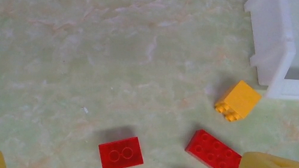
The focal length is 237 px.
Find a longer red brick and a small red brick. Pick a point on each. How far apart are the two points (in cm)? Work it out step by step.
Longer red brick: pixel (213, 154), depth ~ 27.7 cm
Small red brick: pixel (120, 154), depth ~ 27.7 cm
Gap in the image plane ~ 10.9 cm
Depth gap = 27.7 - 27.7 = 0.0 cm
Total distance = sqrt(gap in the image plane**2 + depth gap**2) = sqrt(10.9**2 + 0.0**2) = 10.9 cm
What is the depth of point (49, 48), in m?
0.341
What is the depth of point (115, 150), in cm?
27.7
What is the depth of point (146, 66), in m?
0.334
